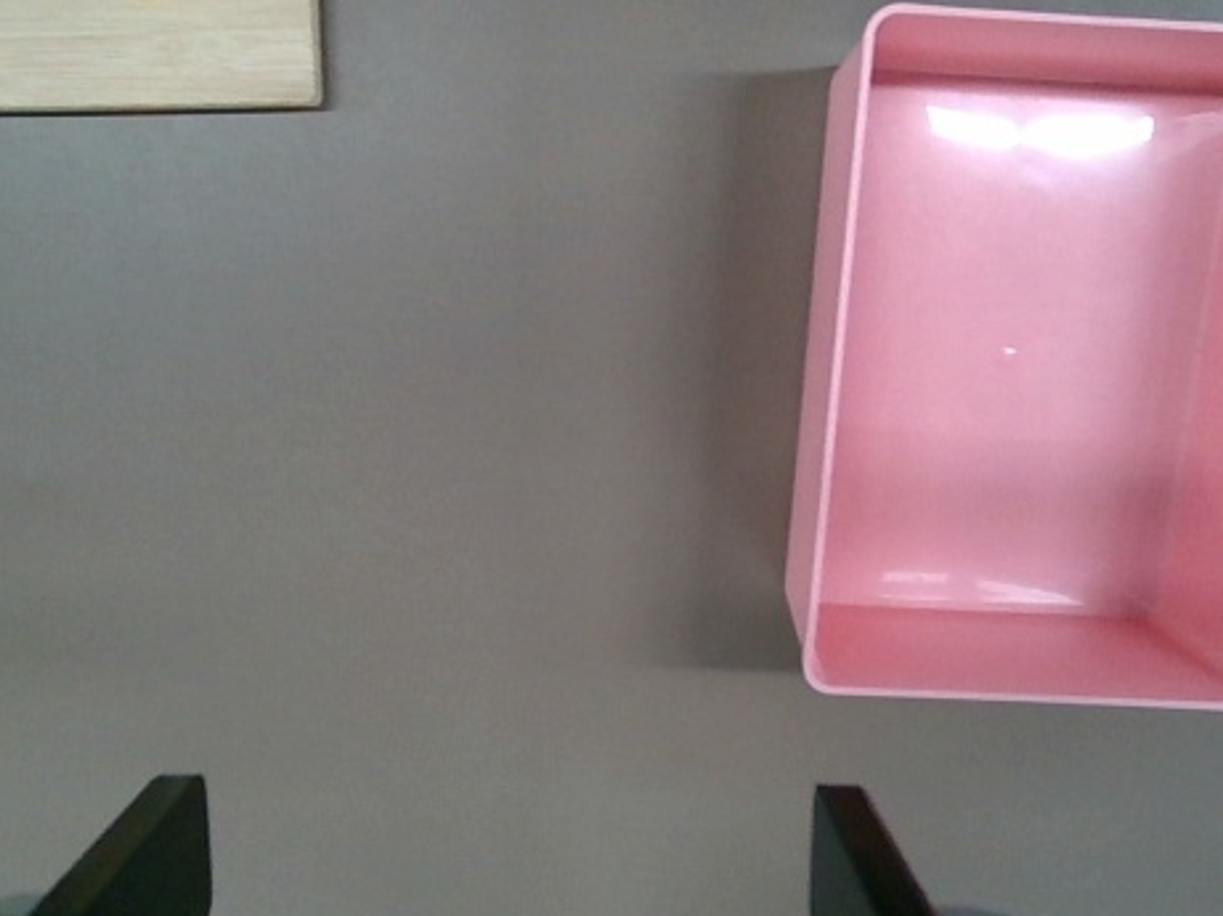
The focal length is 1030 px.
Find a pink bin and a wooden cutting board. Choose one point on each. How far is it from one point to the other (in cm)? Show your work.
Pink bin: at (1096, 227), depth ≈ 55.7 cm
Wooden cutting board: at (41, 41), depth ≈ 52.9 cm
Difference in the image plane ≈ 57.0 cm
Depth difference = 55.7 − 52.9 = 2.8 cm
Total distance = √(difference in the image plane² + depth difference²) = √(57.0² + 2.8²) = 57.1 cm
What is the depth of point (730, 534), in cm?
59.3
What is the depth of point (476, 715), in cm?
61.4
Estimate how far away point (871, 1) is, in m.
0.538
